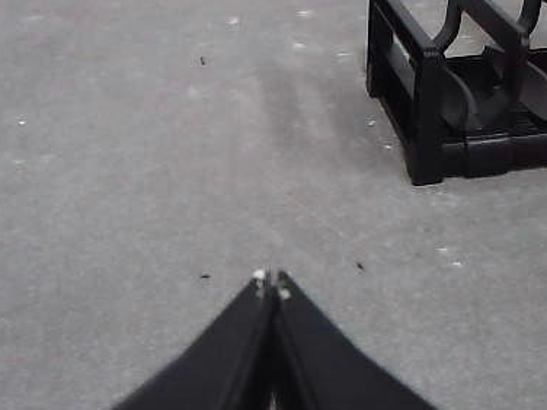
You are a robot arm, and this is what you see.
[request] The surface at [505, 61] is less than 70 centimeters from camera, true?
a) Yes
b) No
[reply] a)
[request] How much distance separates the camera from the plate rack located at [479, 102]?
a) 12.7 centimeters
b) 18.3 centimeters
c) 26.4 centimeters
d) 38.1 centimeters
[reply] d)
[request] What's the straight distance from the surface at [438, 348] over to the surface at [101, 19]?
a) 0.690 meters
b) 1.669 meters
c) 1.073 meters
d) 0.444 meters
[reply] d)
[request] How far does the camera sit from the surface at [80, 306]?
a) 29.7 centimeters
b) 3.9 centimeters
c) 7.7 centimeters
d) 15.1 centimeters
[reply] a)
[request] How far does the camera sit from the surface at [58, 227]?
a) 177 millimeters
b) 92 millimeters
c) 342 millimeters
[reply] c)
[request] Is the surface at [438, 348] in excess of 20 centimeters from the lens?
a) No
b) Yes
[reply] b)
